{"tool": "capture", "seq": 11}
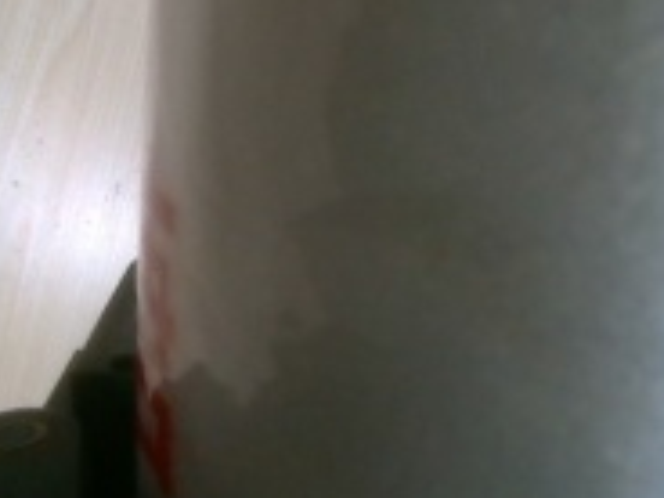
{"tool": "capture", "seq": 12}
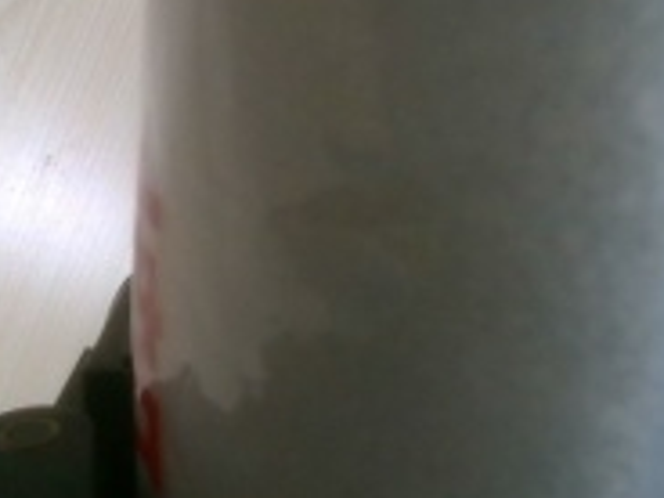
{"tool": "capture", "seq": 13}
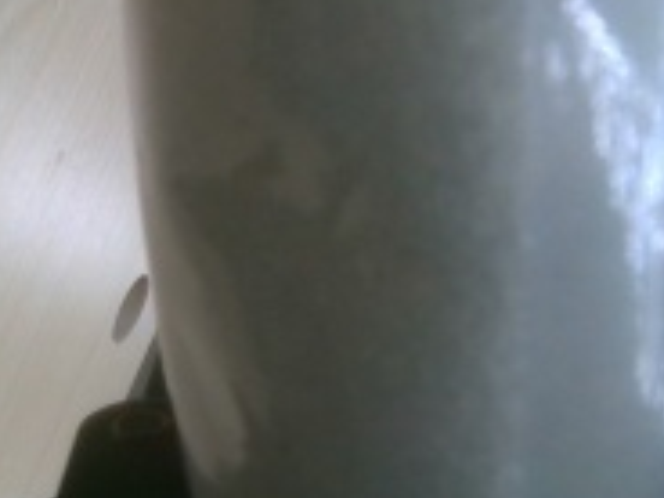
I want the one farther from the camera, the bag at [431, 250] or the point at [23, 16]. point at [23, 16]
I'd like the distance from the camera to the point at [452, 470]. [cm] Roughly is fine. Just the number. 6
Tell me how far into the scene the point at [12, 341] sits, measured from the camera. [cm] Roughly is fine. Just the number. 37
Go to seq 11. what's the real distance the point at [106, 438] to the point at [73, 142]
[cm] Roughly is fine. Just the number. 22
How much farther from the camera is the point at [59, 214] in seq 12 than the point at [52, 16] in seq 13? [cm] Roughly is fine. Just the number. 7
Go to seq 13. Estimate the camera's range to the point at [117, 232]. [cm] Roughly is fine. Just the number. 45
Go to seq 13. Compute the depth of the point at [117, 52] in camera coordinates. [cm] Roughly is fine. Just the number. 36
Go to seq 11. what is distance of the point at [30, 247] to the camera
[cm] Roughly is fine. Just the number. 27
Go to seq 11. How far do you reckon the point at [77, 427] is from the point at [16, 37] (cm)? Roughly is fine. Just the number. 19
